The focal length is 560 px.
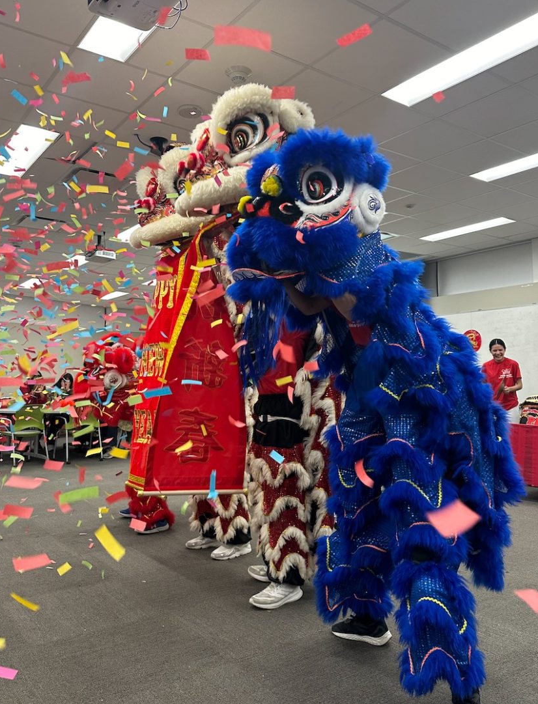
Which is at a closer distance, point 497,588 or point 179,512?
point 497,588

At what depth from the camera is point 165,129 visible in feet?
15.7

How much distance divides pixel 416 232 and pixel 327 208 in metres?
7.02

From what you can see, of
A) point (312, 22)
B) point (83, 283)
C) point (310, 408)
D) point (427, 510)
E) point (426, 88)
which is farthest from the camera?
point (83, 283)

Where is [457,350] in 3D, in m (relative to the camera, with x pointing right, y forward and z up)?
(0.49, 1.45, 0.00)

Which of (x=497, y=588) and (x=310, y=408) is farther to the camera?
(x=310, y=408)

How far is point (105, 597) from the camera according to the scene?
84.0 inches

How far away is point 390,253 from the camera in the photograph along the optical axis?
1.45 m

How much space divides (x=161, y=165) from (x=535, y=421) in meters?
3.62

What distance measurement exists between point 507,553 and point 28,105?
4.48m

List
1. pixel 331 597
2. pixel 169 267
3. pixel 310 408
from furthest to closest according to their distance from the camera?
pixel 169 267 → pixel 310 408 → pixel 331 597

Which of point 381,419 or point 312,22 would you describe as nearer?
point 381,419

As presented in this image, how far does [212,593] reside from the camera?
2.18 meters

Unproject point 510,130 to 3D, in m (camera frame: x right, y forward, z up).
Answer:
(2.06, 4.84, 1.89)

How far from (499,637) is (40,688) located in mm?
1422

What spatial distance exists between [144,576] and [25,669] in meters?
0.82

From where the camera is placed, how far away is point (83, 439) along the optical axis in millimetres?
6938

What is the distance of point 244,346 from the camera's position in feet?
6.62

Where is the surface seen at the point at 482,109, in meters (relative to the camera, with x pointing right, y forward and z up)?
(1.68, 4.46, 1.90)

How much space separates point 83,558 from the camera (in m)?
2.64

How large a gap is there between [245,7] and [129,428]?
2.68 meters

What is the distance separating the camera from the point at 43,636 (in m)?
1.79

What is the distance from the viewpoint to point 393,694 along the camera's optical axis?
4.82ft
